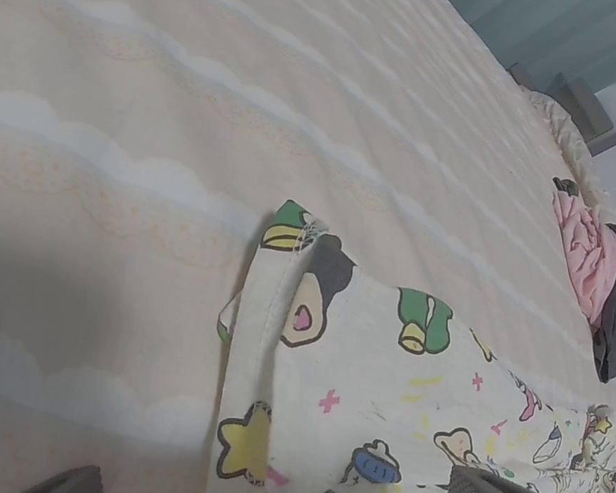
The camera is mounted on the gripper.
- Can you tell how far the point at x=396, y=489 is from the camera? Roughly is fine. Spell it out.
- Four inches.
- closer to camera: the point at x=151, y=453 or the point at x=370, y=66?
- The point at x=151, y=453.
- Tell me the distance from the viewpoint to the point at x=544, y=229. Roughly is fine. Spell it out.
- Twenty inches.
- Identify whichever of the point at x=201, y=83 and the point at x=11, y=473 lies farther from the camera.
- The point at x=201, y=83.
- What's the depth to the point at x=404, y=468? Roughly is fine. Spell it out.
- Five inches.
